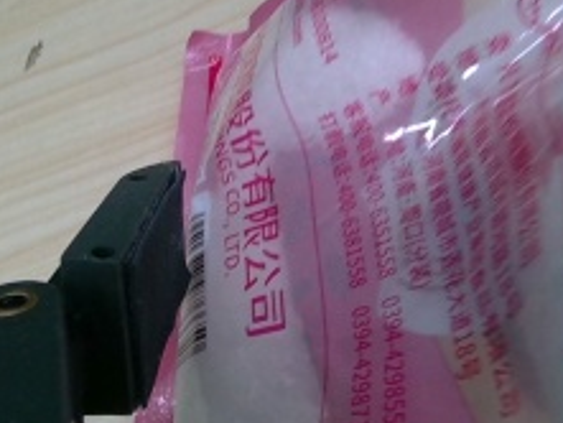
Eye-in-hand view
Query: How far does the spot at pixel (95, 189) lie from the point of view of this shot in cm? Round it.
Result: The depth is 18 centimetres.
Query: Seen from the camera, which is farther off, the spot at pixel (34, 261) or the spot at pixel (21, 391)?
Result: The spot at pixel (34, 261) is further.
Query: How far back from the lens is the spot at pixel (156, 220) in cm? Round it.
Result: Around 8 centimetres.
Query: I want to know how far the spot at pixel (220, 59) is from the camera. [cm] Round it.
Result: Approximately 19 centimetres.
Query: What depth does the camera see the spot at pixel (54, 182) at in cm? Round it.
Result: Roughly 19 centimetres.
